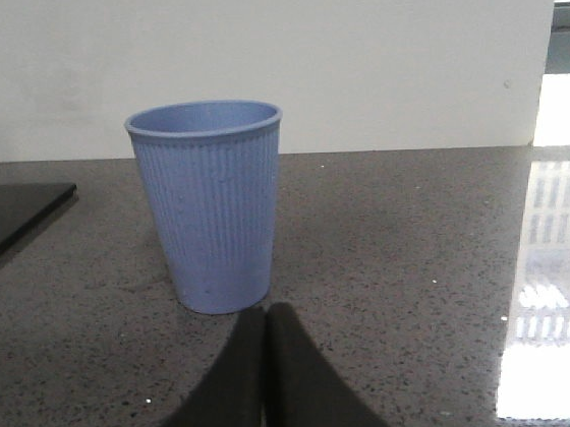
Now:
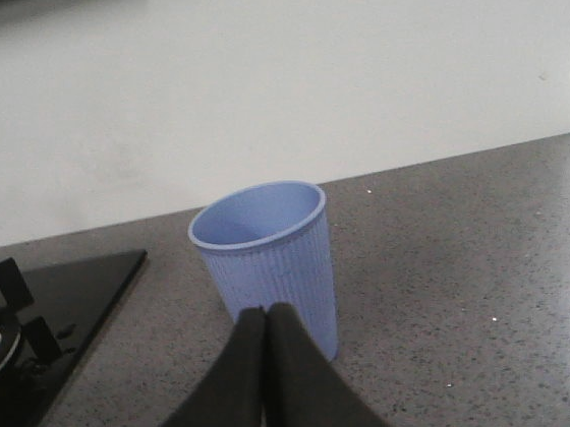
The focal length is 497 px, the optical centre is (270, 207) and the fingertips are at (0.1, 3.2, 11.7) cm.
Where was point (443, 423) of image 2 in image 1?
[371, 364]
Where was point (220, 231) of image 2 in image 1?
[160, 124]
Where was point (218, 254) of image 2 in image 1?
[153, 144]
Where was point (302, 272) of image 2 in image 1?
[245, 185]
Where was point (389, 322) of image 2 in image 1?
[326, 273]
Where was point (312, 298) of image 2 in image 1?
[251, 220]
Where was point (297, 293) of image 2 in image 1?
[235, 209]
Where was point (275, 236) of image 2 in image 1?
[222, 131]
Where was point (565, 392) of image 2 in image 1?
[501, 349]
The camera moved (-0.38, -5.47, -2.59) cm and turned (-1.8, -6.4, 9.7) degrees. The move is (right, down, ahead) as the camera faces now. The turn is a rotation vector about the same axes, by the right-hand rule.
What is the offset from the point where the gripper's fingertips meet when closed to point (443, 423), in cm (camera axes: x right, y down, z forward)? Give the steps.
Match in image 1: (371, 364)
Lens distortion: small
Without the rotation = (371, 364) rotated by (1.8, 6.4, -9.7) degrees = (454, 327)
Disparity in y = 327 - 423 = -96 px
Pixels from centre = 327 - 207 = 120 px
Depth = (focal length · move down - pixels from centre · move ahead) / disparity = (497 · (-5.47) - 120 · (-2.59)) / (-96) = (-2718.59 - (-310.8)) / (-96) = -2407.79 / (-96) = 25.1 cm
Right of the camera ≈ 8.6 cm
Down from the camera ≈ 10.8 cm
From the fingertips = (right, down, depth) - fingertips = (8.6, 10.8, 25.1) - (0.1, 3.2, 11.7) = (8.5, 7.6, 13.4) cm
Would the fingertips close on that exact spot? no
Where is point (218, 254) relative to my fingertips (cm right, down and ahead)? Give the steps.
Match in image 1: (153, 144)
Lens distortion: small
Without the rotation = (153, 144) rotated by (1.8, 6.4, -9.7) degrees = (200, 145)
Disparity in y = 145 - 254 = -109 px
Pixels from centre = 145 - 207 = -62 px
Depth = (focal length · move down - pixels from centre · move ahead) / disparity = (497 · (-5.47) - (-62) · (-2.59)) / (-109) = (-2718.59 - 160.58) / (-109) = -2879.17 / (-109) = 26.4 cm
Right of the camera = (x - centre x) · depth / focal length = (218 - 270) · 26.4 / 497 = -2.8 cm
Down from the camera = (y - centre y) · depth / focal length = (254 - 207) · 26.4 / 497 = 2.5 cm
From the fingertips = (right, down, depth) - fingertips = (-2.8, 2.5, 26.4) - (0.1, 3.2, 11.7) = (-2.9, -0.7, 14.7) cm
Would the fingertips close on that exact spot? no
